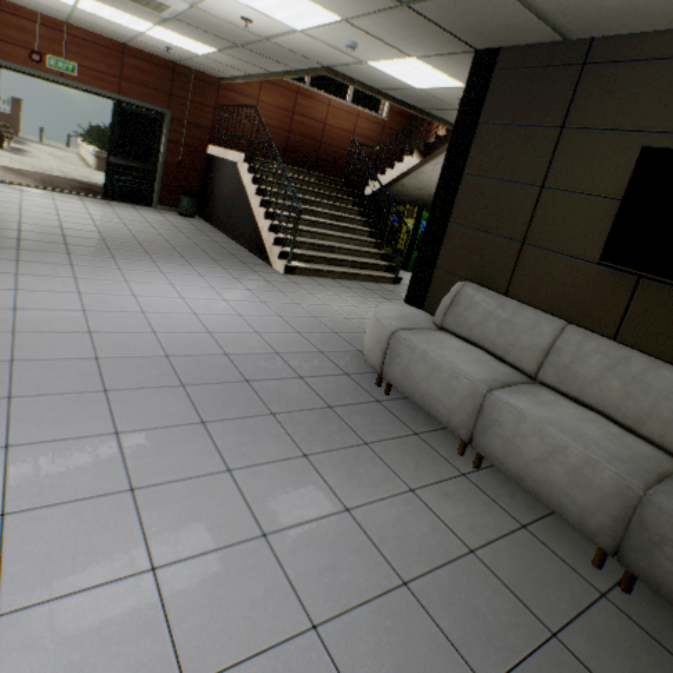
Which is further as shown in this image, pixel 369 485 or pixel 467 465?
pixel 467 465

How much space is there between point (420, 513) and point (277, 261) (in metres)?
5.69

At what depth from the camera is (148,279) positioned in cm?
553

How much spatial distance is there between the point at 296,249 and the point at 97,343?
471 centimetres

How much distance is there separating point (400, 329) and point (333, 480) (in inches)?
63.3

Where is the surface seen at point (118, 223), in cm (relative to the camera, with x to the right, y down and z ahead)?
(-393, -209, 814)

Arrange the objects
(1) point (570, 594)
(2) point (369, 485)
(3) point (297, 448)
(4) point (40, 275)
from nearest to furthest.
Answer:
(1) point (570, 594), (2) point (369, 485), (3) point (297, 448), (4) point (40, 275)

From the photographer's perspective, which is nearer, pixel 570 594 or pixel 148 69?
pixel 570 594

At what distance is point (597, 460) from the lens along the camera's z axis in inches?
98.3

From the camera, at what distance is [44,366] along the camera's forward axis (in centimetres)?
323

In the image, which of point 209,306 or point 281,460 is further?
point 209,306

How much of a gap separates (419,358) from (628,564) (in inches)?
72.2

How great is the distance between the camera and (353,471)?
2895 mm

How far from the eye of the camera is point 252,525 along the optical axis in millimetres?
2322

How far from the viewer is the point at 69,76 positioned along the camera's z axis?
28.9 ft

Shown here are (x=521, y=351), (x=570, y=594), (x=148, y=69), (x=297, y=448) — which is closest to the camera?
(x=570, y=594)

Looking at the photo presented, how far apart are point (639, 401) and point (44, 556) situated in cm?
331

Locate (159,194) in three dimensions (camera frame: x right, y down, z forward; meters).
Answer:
(-4.18, -3.42, 10.55)

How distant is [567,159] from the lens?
11.2ft

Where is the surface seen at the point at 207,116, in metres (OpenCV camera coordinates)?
(-3.05, -5.28, 10.36)

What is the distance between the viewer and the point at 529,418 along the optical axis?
112 inches

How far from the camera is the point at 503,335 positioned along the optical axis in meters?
3.67

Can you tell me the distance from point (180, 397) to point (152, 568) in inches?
55.4
